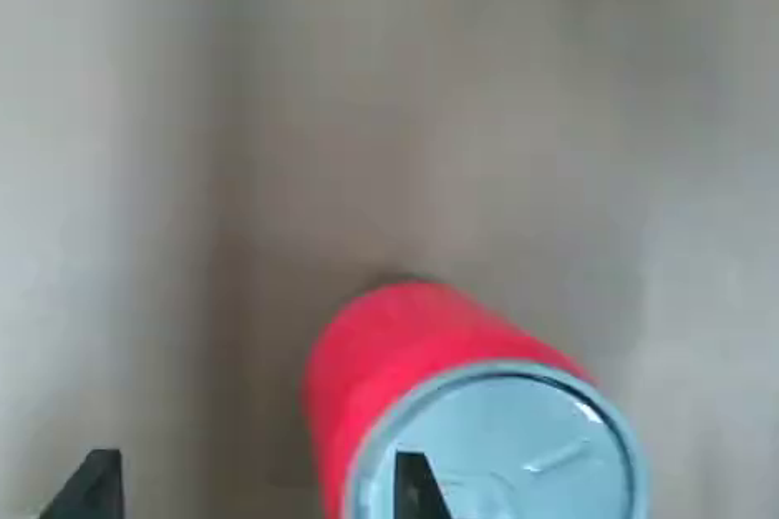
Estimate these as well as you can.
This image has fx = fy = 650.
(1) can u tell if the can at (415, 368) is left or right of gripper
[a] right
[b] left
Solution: a
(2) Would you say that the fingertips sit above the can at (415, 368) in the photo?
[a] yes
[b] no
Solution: b
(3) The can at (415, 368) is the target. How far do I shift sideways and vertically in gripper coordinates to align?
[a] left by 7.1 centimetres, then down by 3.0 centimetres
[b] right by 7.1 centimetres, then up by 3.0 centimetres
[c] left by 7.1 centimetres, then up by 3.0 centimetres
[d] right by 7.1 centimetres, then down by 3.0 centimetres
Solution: d
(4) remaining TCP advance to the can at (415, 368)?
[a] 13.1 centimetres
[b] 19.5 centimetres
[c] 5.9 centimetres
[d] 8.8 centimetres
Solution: b
